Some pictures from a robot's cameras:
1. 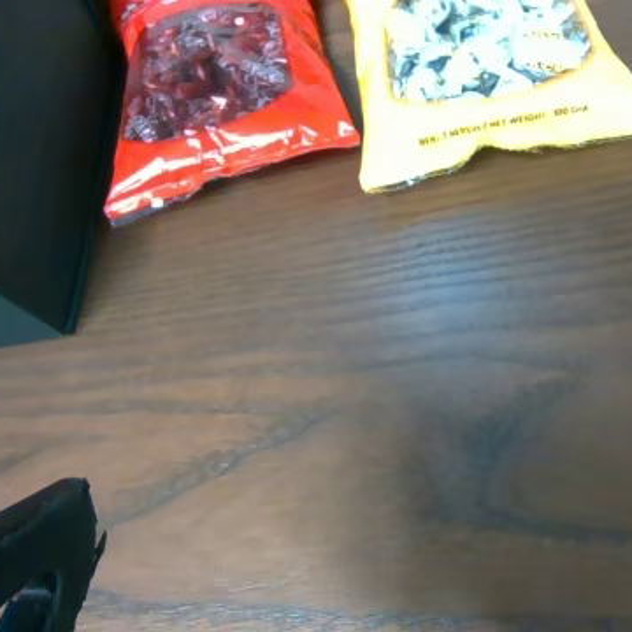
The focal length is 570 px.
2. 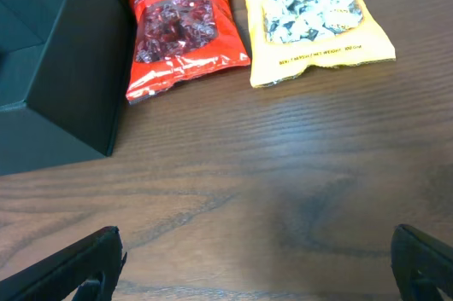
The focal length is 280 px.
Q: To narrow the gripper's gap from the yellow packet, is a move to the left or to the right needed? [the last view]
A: Right.
